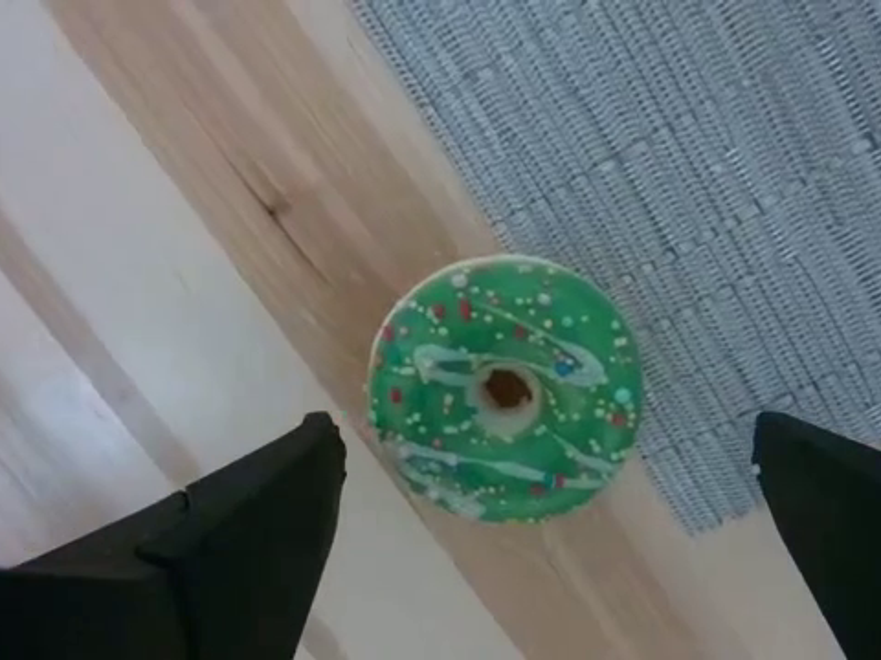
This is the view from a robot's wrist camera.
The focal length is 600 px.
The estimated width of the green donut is 0.045 m.
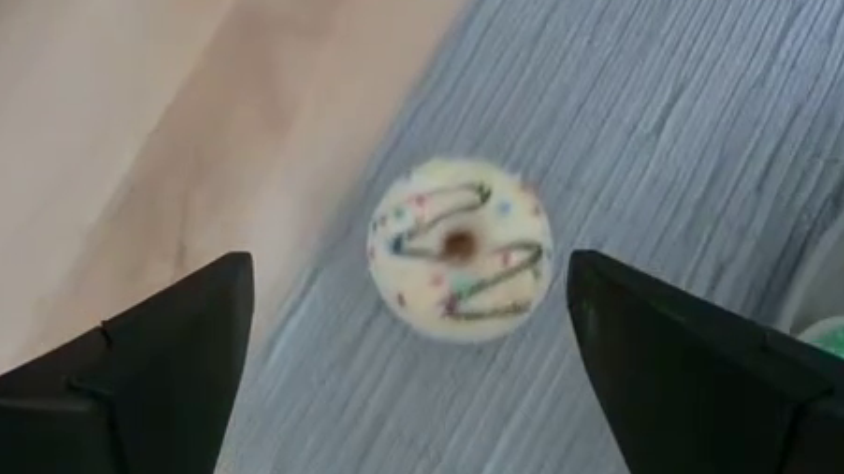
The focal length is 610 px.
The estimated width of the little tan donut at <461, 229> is 0.048 m.
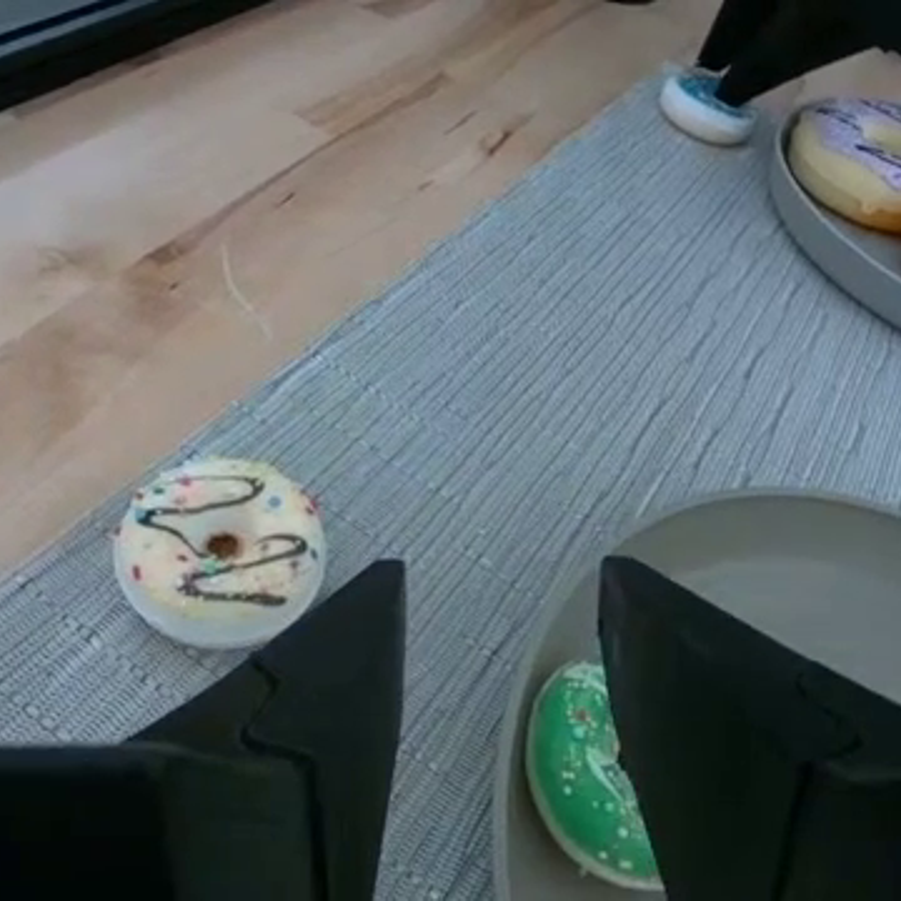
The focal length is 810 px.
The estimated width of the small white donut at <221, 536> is 0.048 m.
